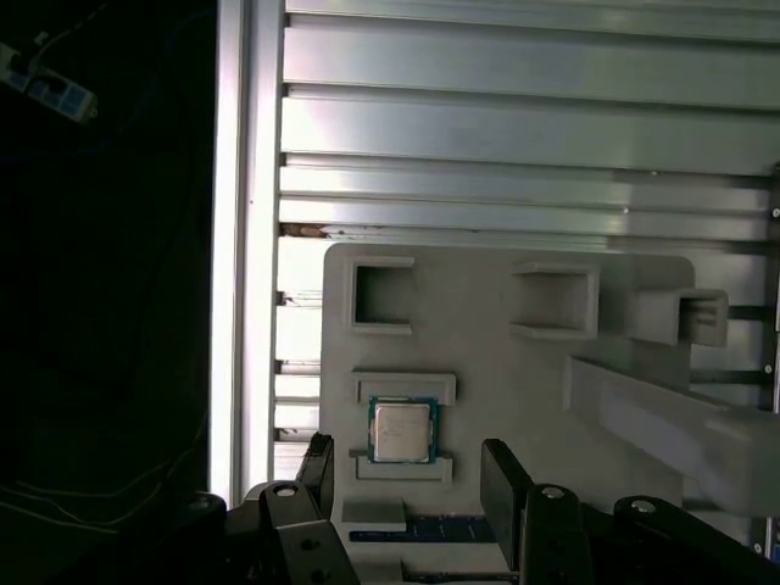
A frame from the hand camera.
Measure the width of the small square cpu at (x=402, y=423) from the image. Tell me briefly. That'd be about 3.6 cm.
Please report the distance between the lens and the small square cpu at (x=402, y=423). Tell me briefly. 26.4 cm, roughly.
